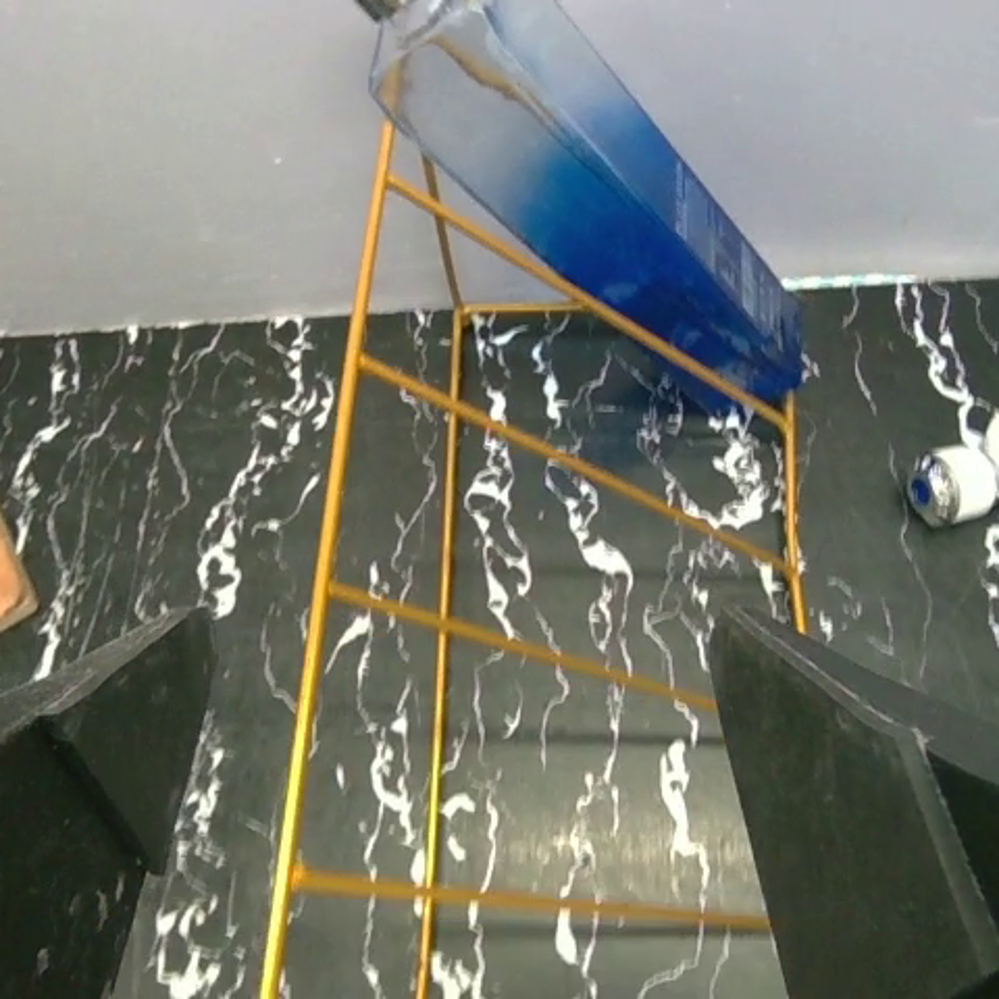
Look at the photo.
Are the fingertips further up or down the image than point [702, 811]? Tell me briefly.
The fingertips are further up in the image.
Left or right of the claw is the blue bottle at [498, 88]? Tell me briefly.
Measured against the claw, the blue bottle at [498, 88] lies right.
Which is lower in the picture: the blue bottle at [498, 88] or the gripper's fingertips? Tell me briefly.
In the picture, the gripper's fingertips appear lower than the blue bottle at [498, 88].
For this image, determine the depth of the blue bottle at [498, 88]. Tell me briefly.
Relative to the camera, the blue bottle at [498, 88] sits at a depth of 33.9 centimeters.
